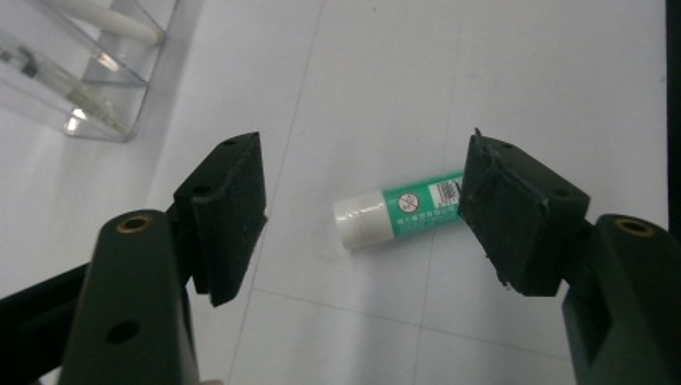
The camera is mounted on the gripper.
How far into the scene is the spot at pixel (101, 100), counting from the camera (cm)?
About 20.7 centimeters from the camera.
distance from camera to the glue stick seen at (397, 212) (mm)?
Its depth is about 164 millimeters.
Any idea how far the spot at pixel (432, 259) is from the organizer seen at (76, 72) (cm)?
Approximately 21.7 centimeters.
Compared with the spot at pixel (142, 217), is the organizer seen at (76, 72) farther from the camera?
yes
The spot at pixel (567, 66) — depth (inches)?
About 7.6 inches from the camera.
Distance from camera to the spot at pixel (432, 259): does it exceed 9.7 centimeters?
yes
